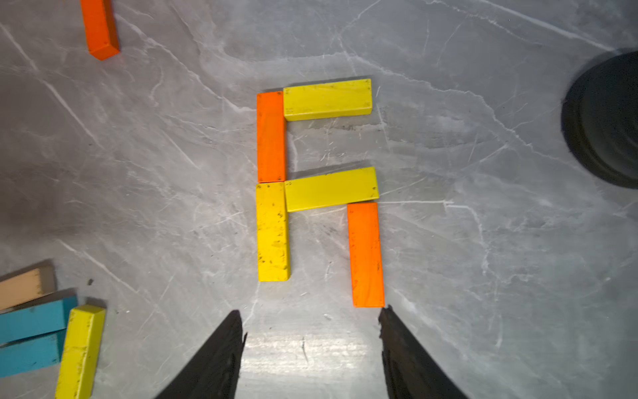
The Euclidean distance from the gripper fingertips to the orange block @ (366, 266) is 4.9 inches.
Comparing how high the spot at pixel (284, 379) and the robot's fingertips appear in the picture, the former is lower.
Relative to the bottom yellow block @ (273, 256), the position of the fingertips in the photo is lower.
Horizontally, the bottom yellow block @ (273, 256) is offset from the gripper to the left.
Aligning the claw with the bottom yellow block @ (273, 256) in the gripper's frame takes 1.6 inches to the left and 2.4 inches down.
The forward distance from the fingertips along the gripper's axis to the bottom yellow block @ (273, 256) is 4.3 inches.
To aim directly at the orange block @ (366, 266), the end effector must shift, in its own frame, down.
